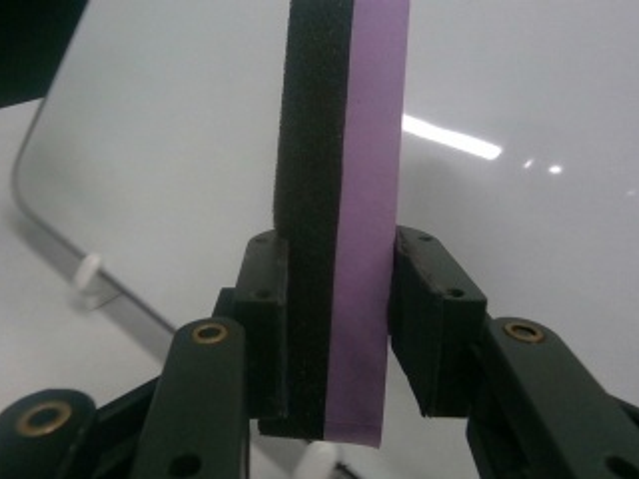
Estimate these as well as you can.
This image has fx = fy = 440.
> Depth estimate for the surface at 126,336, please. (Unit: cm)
24.8 cm
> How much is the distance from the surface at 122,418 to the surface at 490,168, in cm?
15.8 cm
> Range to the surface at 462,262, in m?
0.174 m
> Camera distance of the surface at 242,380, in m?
0.059 m
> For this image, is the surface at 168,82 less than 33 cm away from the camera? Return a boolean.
True
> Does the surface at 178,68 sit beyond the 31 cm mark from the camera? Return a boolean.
False
